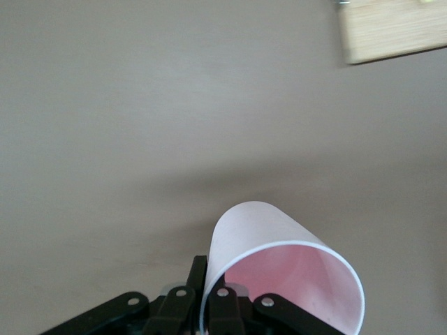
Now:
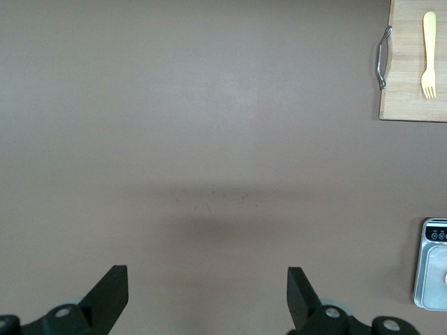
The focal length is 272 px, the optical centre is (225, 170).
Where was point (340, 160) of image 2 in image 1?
[297, 153]
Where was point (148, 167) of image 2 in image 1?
out of view
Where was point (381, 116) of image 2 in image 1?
[348, 59]
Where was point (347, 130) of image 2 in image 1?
[295, 97]
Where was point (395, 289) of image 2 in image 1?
out of view
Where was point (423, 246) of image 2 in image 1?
out of view
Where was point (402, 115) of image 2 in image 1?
[384, 48]
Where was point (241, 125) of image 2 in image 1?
[107, 134]
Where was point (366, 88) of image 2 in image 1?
[310, 14]
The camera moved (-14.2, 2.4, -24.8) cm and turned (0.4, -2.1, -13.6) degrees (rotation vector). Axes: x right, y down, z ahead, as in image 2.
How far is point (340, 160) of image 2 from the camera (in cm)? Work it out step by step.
Match in image 1: (297, 153)
Lens distortion: small
Without the rotation = (297, 153) rotated by (-0.4, 2.1, 13.6) degrees = (309, 173)
Shift in x = 309 - 340 = -31 px
Pixels from centre = 309 - 225 = 84 px
Depth = (focal length × move right - pixels from centre × move ahead) / shift = (272 × (-14.2) - 84 × (-24.8)) / (-31) = (-3862.4 - (-2083.2)) / (-31) = -1779.2 / (-31) = 57.4 cm
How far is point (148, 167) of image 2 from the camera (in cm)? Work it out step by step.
Match in image 1: out of view, so can't triangulate
Depth by eye ≈ 57.6 cm
